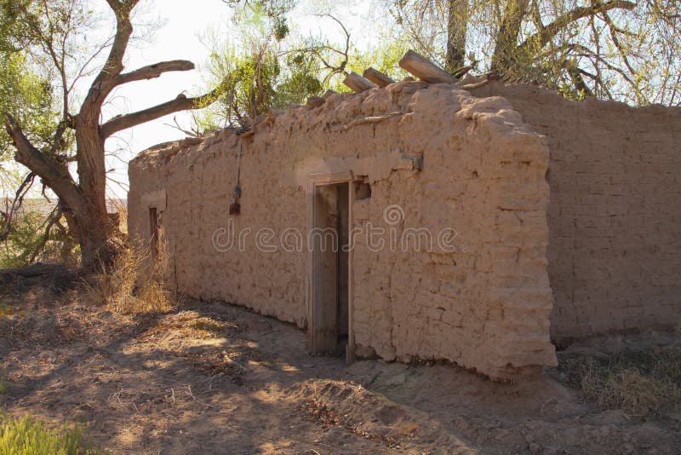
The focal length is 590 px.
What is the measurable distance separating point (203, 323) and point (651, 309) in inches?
193

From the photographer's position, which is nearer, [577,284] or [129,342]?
[577,284]

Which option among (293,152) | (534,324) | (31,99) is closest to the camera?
(534,324)

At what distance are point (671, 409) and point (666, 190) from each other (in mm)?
2645

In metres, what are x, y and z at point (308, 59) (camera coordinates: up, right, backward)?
(3.94, -0.75, -13.88)

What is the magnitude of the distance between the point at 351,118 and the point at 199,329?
3204 millimetres

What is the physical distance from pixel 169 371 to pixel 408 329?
2317mm

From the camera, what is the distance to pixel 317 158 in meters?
5.94

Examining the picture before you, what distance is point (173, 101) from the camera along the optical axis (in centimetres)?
1420

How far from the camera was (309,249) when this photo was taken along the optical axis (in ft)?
19.6

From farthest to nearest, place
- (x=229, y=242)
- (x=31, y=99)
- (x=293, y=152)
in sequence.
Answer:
(x=31, y=99) → (x=229, y=242) → (x=293, y=152)

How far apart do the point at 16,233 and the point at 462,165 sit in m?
12.3

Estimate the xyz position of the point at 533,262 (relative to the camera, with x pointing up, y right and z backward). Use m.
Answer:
(-0.23, 1.27, -3.89)

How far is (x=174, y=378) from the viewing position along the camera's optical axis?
529cm

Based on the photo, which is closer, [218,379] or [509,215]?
[509,215]

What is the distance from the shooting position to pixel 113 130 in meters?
13.1

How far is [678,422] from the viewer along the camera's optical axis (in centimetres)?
370

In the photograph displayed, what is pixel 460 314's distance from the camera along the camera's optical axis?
165 inches

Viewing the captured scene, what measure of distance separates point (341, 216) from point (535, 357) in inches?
113

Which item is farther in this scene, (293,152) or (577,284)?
(293,152)

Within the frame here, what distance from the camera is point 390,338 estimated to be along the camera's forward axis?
16.2 ft

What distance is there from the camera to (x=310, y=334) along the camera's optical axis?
19.6 feet

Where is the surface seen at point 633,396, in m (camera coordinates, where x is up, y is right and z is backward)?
(-1.11, 1.92, -3.88)
